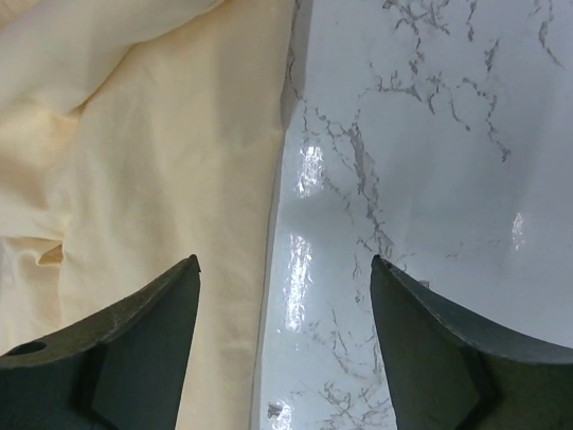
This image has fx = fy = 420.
- depth reading for the point at 192,364: 22 cm
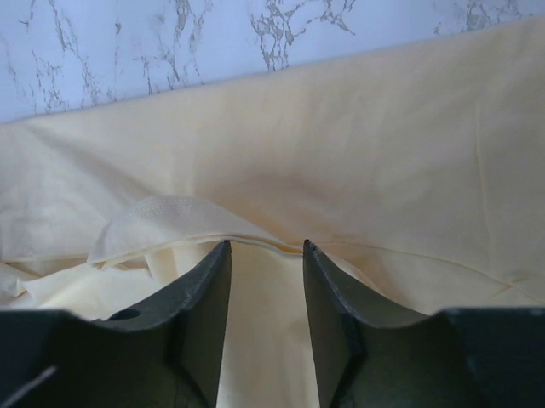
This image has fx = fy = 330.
- depth reading for the point at 97,35: 28 cm
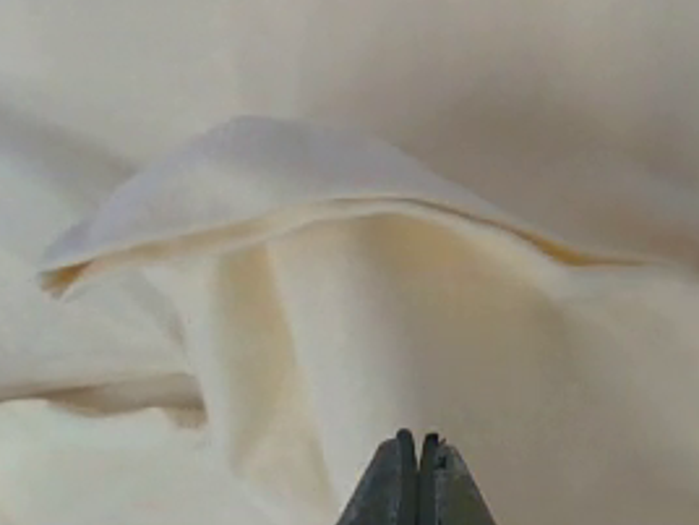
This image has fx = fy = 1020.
- depth reading for the point at 382,366: 19 cm
